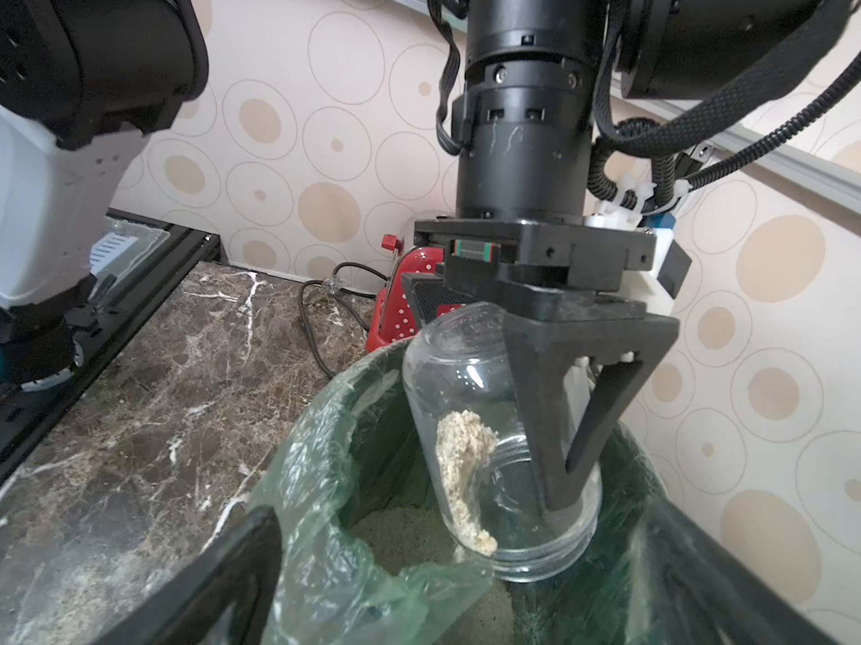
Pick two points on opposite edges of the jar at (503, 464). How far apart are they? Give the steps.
True span ~ 11.9 cm
Edge pixels: (420, 330), (566, 567)
Span in the image = sqrt((566 - 420)**2 + (567 - 330)**2) = 278 px
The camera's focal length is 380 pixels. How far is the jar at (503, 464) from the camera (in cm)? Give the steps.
Distance = focal length * true span / span in the image = 380 * 11.9 / 278 = 16.3 cm
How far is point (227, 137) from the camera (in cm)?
56.9
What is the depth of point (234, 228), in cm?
65.2
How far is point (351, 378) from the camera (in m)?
0.212
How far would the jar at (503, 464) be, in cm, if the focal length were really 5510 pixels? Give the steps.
Distance = focal length * true span / span in the image = 5510 * 11.9 / 278 = 235.9 cm
